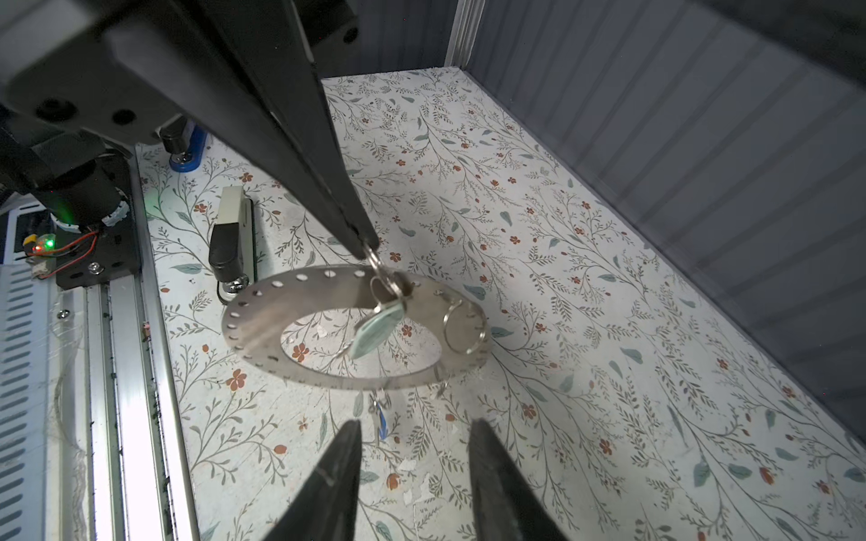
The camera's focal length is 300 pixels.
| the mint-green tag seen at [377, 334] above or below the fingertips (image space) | above |
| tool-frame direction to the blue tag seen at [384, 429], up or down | down |
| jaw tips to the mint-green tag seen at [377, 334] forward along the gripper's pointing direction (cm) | 4 |
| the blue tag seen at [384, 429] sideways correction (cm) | left: 3 |
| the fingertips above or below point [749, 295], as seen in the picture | below |
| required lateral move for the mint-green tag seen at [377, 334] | left |
